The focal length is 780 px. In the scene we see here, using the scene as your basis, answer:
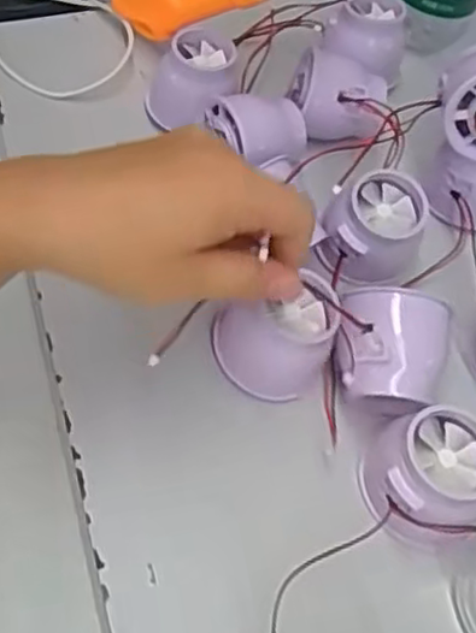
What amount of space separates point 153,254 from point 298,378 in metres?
0.138

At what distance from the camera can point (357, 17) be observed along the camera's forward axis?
48.6 cm

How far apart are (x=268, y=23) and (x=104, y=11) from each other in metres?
0.116

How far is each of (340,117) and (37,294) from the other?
208mm

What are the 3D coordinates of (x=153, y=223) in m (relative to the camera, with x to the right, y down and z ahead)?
(-0.033, -0.036, 0.294)

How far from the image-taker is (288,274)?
1.111 ft

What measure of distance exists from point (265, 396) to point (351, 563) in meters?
0.082

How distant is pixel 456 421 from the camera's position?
0.380 meters

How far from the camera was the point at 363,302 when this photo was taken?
39.5 cm

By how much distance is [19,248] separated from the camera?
0.966 feet

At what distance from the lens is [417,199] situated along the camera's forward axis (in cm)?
42.6

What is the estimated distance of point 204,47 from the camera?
467 mm

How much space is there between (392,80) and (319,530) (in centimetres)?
29.3

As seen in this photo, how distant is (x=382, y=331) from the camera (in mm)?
388

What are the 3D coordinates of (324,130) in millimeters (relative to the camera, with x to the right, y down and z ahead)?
(52, -115, 474)

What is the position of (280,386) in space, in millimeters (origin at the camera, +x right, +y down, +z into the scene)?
(19, 32, 410)

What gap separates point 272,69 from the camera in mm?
518
